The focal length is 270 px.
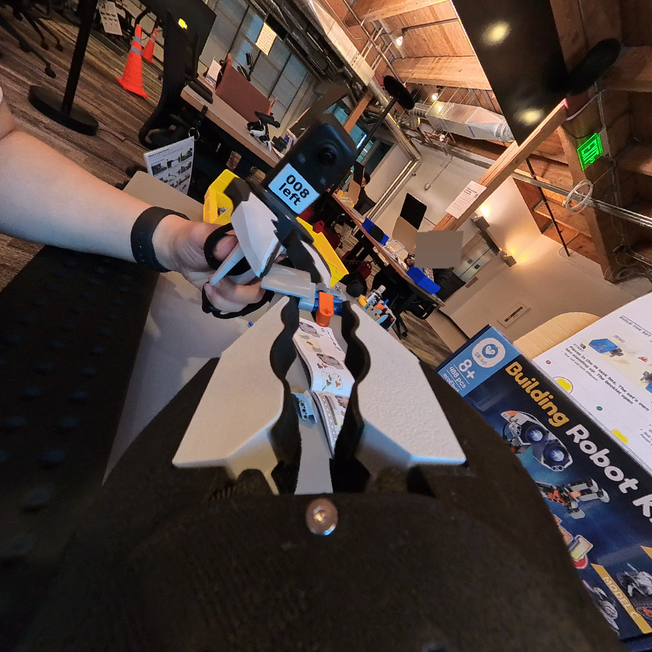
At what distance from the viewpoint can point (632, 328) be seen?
424 millimetres

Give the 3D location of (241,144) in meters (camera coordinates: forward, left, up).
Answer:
(1.480, 0.456, 0.984)

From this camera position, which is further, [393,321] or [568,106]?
[568,106]

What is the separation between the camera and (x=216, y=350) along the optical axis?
337mm

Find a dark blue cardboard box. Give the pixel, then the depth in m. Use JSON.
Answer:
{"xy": [546, 441], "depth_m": 0.329}

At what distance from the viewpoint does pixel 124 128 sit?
2581 millimetres

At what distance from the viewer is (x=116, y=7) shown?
437.1cm

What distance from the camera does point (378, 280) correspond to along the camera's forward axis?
3068 mm

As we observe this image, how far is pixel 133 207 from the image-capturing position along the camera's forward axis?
27.8 cm

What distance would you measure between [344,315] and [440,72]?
253.90 inches

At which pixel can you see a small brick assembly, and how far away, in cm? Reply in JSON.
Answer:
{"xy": [326, 310], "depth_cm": 14.1}

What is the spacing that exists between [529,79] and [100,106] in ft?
13.351

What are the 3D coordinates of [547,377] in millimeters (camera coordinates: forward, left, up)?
(351, -284, -66)

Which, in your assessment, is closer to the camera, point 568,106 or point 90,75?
point 568,106

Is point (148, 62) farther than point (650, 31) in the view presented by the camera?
Yes

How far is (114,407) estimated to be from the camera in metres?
0.205

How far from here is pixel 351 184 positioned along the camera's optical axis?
3.586m

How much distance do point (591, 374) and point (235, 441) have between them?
22.15 inches

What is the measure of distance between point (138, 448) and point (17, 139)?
0.374m
